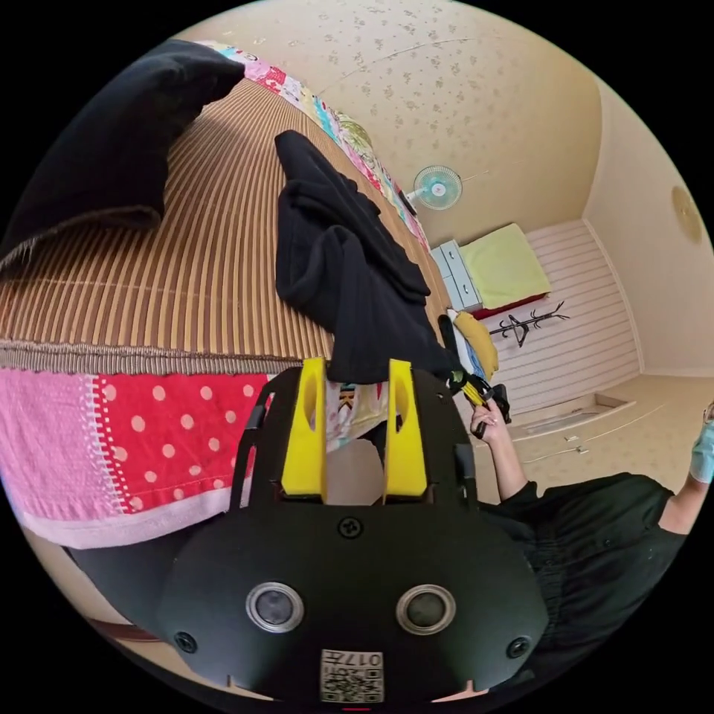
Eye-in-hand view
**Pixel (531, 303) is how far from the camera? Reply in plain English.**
Measured from the camera, pixel (531, 303) is 200.7 cm away.

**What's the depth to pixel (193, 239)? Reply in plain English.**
Pixel (193, 239) appears at a camera distance of 11.0 cm.

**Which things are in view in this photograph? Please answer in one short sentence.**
In view are a gripper with yellow jaws, dark garments on a striped surface, a polka-dot fabric, a fan, a drawer unit, a rack and a person in dark clothing.

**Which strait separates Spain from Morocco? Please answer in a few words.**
The Strait of Gibraltar

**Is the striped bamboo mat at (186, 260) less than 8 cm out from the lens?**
no

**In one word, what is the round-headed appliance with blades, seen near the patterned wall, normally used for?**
Cooling

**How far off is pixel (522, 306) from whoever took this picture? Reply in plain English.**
The range from the camera to pixel (522, 306) is 208.1 cm.

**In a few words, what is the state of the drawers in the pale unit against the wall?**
They are shut.

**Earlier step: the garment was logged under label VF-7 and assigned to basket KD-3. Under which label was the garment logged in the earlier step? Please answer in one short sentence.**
The garment was logged under label VF-7.

